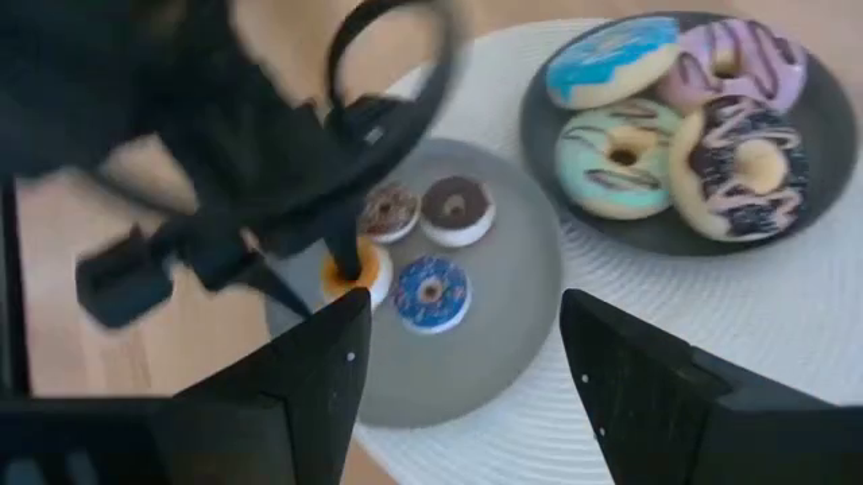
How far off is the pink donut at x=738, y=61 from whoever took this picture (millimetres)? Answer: 283 mm
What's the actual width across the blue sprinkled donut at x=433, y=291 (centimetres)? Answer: 4.5 cm
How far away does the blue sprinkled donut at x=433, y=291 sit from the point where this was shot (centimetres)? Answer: 26.9 cm
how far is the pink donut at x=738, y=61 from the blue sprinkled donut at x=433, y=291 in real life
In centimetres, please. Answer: 24.8 cm
